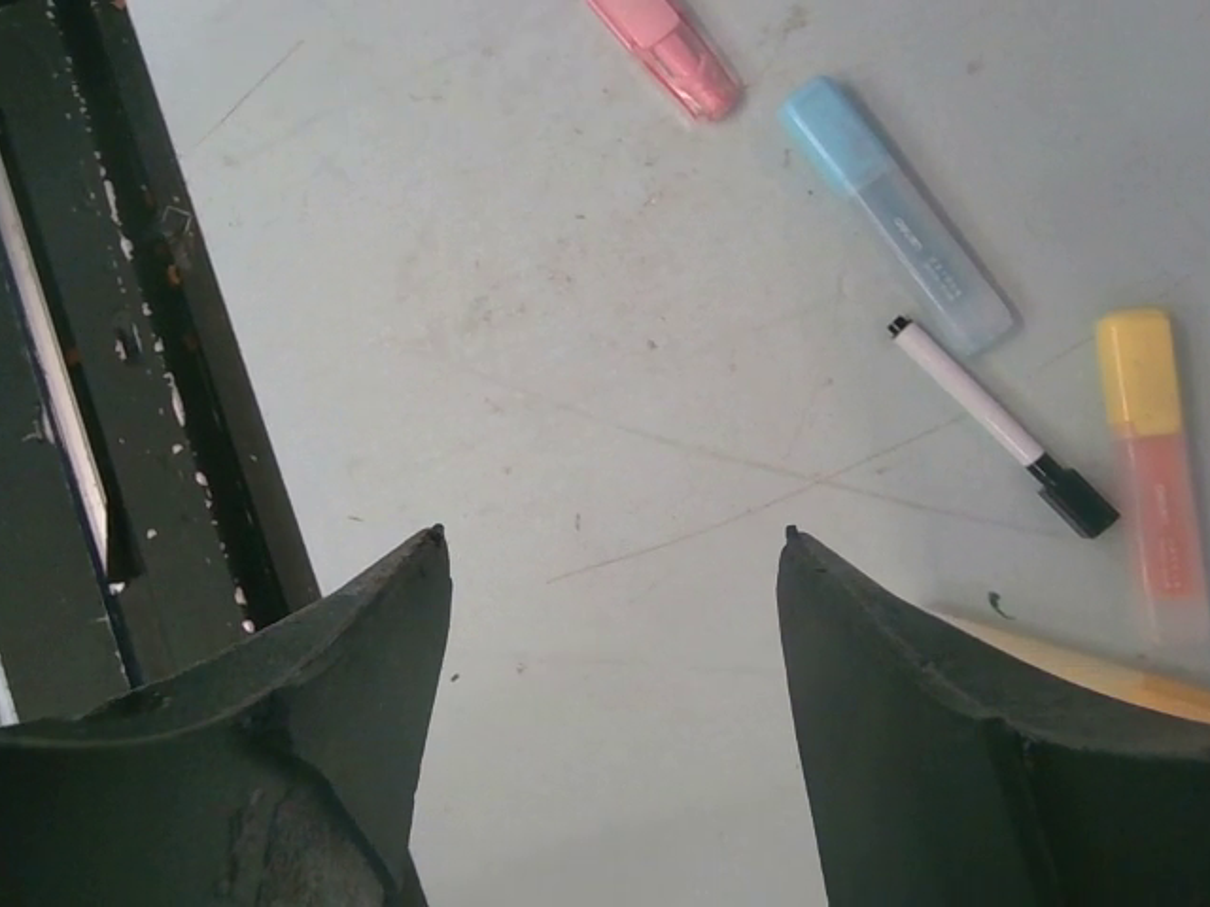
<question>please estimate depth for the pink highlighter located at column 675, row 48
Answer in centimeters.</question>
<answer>I'd say 31.5 centimeters.</answer>
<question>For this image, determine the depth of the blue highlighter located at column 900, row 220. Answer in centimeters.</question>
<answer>It's 29.6 centimeters away.</answer>
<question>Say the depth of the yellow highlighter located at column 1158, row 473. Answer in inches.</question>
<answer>Close to 11.0 inches.</answer>
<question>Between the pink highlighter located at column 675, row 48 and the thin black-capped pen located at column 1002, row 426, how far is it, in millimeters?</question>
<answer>Around 189 millimeters, point to point.</answer>
